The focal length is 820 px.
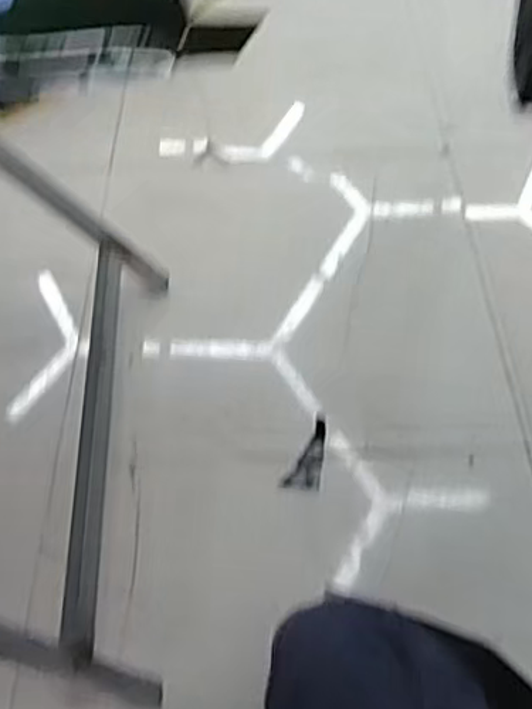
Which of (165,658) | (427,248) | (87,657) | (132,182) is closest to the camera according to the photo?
(87,657)

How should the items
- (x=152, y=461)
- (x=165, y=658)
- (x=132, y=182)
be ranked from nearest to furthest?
(x=165, y=658)
(x=152, y=461)
(x=132, y=182)

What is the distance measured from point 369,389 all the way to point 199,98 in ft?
2.33

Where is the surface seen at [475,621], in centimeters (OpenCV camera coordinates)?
(23.1, 28.8, 95.9)

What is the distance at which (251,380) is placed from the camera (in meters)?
1.14

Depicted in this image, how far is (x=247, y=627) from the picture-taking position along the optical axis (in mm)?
945

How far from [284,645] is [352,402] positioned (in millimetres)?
393

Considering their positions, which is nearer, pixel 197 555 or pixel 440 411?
pixel 197 555

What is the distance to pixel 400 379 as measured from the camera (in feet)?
3.75

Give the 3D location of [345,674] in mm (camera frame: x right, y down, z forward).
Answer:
(61, 245, 681)

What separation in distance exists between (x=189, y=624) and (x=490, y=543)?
0.35 metres

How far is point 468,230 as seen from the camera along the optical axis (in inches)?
51.04

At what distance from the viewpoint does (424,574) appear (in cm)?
98.7

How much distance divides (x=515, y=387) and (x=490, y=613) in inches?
11.67

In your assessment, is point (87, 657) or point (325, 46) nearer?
point (87, 657)

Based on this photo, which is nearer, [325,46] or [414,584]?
[414,584]

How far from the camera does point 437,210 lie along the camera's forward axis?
134.9cm

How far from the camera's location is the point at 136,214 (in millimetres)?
1358

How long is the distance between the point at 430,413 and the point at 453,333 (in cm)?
13.6

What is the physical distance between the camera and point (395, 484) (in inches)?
41.15

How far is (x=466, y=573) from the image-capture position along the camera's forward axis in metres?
0.98

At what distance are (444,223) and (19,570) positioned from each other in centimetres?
80.6

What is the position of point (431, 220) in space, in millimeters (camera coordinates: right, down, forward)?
(269, -223, 1330)
